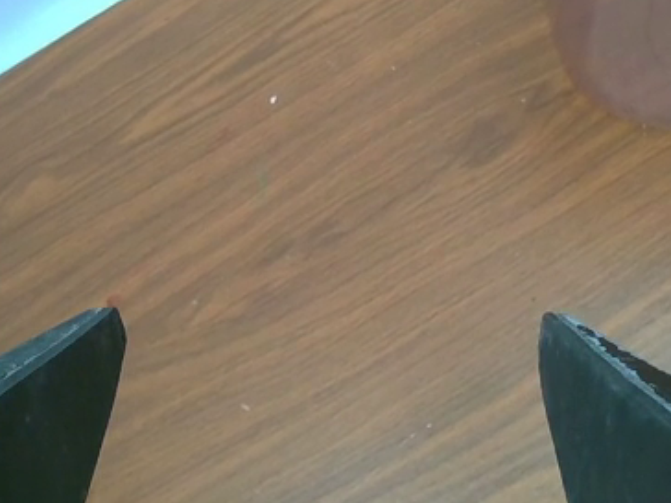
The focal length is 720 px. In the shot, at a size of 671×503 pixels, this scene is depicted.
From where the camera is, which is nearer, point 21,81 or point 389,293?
point 389,293

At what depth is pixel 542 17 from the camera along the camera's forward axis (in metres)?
0.450

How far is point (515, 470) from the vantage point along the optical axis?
0.336 meters

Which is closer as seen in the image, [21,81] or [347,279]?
[347,279]

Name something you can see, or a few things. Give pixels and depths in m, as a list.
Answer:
- counter [321, 170]: 0.458 m

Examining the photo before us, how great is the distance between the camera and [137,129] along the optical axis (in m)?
0.538

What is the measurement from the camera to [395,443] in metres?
0.363

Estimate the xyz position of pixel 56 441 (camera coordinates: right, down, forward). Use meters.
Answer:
(-0.045, 0.031, 0.120)

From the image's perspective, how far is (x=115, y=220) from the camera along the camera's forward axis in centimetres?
50.3

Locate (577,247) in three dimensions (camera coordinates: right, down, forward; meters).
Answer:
(0.128, -0.002, 0.373)

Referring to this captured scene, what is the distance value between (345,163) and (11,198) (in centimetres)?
27.2

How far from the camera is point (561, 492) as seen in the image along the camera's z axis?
1.067ft

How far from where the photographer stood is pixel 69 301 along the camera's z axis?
1.590ft

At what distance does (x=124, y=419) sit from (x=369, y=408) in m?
0.150

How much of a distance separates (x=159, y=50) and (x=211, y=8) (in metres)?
0.054

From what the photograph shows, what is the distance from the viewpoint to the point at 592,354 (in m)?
0.115

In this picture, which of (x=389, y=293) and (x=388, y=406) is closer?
(x=388, y=406)

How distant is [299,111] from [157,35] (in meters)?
0.172
